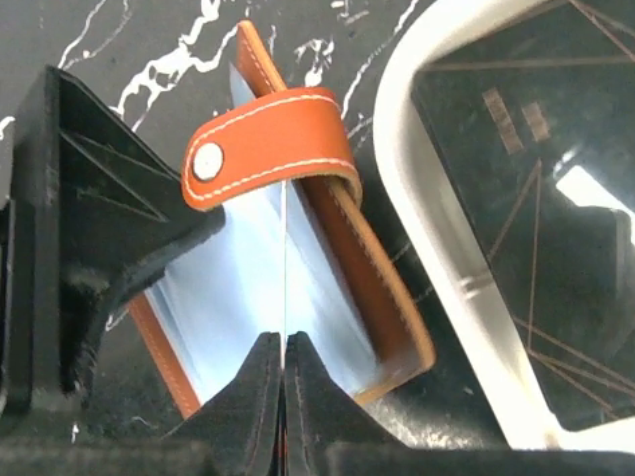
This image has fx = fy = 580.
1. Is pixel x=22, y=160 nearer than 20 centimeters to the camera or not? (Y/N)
Y
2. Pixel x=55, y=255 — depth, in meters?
0.125
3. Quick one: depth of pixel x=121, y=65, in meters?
0.255
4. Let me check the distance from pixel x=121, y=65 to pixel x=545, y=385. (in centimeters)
21.6
